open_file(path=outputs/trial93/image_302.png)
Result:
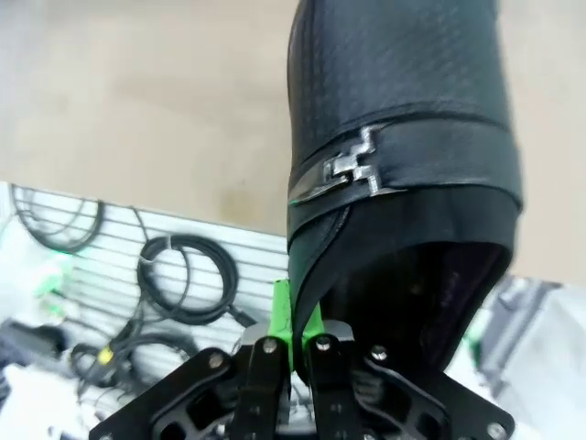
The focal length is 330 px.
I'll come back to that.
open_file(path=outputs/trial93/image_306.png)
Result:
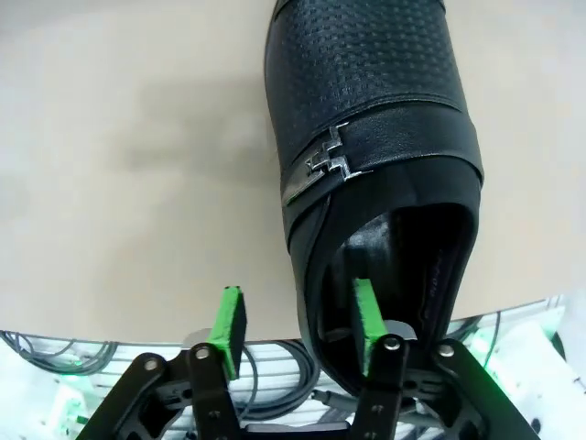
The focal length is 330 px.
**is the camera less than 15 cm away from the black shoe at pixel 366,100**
Yes

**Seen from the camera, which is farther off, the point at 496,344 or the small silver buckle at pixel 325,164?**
The point at 496,344

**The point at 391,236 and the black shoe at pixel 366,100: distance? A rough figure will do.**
7 cm

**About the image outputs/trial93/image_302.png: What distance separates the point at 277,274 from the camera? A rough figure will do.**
55 cm

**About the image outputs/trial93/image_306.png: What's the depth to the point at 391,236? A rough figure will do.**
15 cm

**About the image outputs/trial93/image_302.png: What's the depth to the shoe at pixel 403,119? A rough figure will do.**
9 cm

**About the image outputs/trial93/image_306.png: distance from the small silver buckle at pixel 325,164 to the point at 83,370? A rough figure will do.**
46 cm

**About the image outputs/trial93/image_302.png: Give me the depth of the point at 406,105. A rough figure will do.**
10 cm

